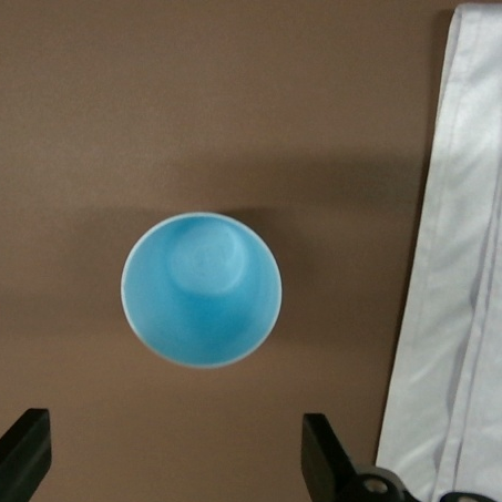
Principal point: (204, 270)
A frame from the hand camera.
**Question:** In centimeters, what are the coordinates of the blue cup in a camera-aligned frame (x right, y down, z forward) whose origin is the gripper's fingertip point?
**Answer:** 0.9, -5.4, 12.6

